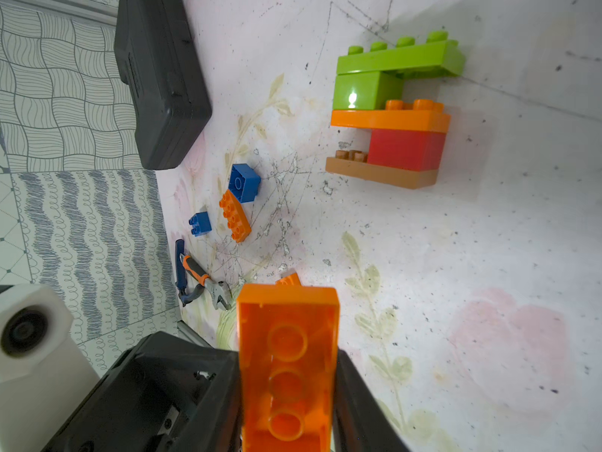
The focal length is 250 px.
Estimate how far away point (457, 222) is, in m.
0.154
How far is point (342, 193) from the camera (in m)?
0.213
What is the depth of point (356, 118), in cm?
15.8
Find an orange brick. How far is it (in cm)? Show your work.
Position in the image: (287, 340)
Edges: (239, 362), (336, 362)
Span in the image = 336 − 239 = 97 px
Physical span ≈ 3.2 cm
Depth = focal length × physical span / span in the image = 250 × 3.2 / 97 = 8.2 cm
